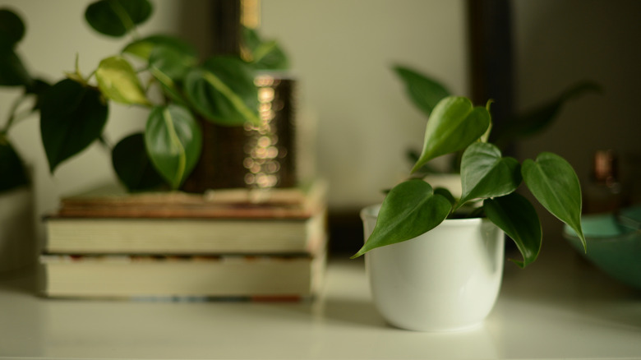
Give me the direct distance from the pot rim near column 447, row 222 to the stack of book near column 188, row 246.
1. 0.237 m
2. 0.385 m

1

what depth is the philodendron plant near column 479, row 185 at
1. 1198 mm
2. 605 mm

2

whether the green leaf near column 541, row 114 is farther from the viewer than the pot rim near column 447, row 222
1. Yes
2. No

1

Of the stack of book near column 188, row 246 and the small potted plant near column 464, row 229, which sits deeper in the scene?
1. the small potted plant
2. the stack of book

2

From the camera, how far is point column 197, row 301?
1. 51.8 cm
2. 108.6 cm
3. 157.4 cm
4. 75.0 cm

4

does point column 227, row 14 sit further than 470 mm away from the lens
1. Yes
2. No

1

